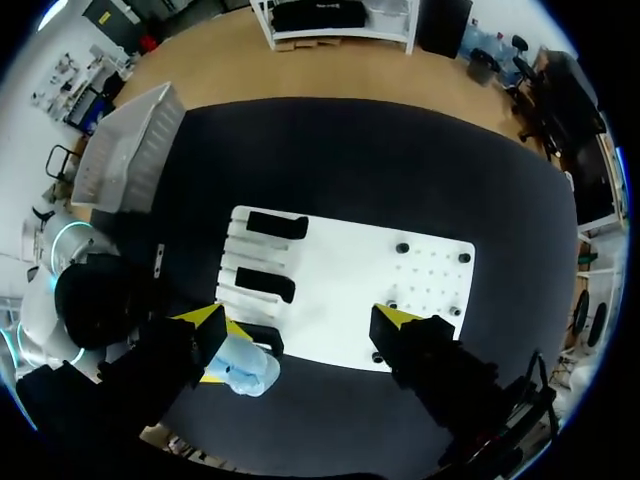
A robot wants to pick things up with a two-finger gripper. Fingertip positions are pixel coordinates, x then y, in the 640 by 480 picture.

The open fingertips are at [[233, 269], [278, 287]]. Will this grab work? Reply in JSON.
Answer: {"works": false, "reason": "finger_hits_object"}

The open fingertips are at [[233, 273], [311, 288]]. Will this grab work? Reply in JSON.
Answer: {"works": true}

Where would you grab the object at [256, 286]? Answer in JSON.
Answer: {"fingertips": [[266, 301], [274, 262]]}

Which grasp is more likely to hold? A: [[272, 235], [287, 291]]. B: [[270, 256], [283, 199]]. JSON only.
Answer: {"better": "B", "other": "finger_hits_object"}

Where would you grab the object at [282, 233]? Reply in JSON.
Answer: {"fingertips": [[244, 229], [321, 229]]}

